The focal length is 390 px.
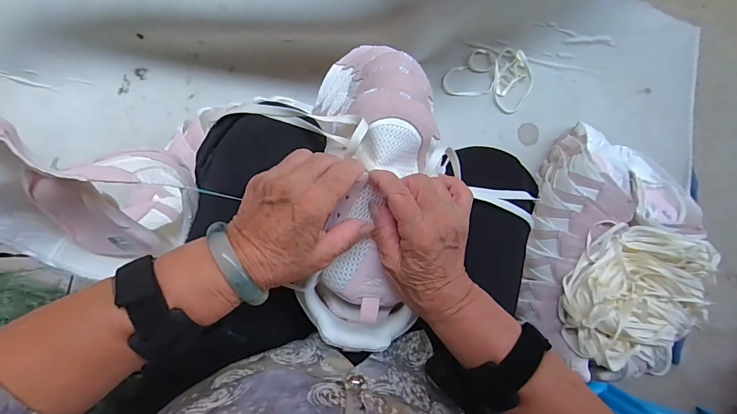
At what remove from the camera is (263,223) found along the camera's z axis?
26.7 cm

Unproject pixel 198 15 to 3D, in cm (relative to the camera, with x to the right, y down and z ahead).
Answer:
(-30.8, -34.5, 70.1)

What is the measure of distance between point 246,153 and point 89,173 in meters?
0.124

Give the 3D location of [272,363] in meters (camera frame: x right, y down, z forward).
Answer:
(-0.082, 0.135, 0.331)

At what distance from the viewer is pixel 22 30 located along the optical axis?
0.756m

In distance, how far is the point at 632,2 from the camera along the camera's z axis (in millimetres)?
832

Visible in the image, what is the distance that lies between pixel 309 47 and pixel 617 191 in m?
0.616

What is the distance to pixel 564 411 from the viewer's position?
267 mm

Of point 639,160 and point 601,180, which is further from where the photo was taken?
point 639,160

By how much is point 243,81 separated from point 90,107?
1.011 feet

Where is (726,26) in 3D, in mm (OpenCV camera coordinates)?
(821, -415, 892)

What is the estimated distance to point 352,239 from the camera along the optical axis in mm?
305

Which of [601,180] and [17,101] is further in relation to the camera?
[17,101]

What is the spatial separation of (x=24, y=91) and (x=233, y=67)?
41.6 centimetres

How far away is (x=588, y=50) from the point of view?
0.869 m

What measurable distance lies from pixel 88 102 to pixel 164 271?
737 mm

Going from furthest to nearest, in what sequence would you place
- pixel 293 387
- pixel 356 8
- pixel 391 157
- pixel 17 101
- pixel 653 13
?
pixel 653 13, pixel 17 101, pixel 356 8, pixel 391 157, pixel 293 387

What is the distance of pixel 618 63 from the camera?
88.1cm

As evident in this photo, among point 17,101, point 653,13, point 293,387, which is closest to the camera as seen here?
point 293,387

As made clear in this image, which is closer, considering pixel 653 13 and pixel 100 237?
pixel 100 237

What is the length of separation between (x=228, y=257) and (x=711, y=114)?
3.693 ft

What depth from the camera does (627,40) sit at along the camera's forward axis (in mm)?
862

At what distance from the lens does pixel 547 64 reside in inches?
34.17
